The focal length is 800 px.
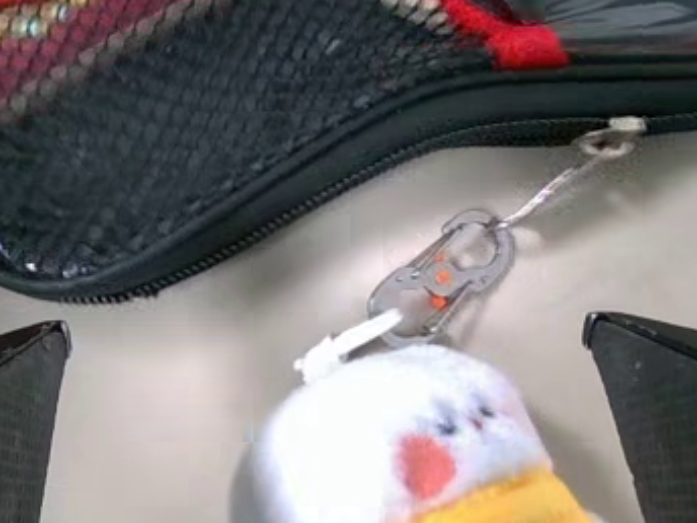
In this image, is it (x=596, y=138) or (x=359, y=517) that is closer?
(x=359, y=517)

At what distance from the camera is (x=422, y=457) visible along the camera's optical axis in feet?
0.356

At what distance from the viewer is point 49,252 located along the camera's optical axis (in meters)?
0.146

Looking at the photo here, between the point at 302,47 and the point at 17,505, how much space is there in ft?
0.339

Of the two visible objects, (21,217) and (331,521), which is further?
(21,217)

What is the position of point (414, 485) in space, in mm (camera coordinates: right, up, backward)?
(8, -29, -106)

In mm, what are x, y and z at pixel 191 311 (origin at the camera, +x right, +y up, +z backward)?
(-32, -10, -161)

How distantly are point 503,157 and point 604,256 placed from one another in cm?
2.8

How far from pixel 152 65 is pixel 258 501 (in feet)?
0.291

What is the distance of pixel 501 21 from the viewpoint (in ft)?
0.485

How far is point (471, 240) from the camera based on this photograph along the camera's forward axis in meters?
0.160

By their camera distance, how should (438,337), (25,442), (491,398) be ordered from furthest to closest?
(438,337)
(491,398)
(25,442)

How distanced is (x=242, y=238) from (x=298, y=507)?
62mm

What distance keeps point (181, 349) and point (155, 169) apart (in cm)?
3.6

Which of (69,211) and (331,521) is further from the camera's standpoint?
(69,211)

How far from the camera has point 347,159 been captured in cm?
15.0

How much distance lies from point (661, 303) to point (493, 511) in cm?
6.9

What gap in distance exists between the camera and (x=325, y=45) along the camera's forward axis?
0.153 metres

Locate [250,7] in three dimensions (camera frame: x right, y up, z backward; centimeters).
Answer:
(-1.9, 5.0, -15.6)

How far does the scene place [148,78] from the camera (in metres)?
0.155

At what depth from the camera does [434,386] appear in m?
0.117

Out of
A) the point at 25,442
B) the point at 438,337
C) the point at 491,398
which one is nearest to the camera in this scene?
the point at 25,442

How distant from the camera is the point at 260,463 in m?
0.115
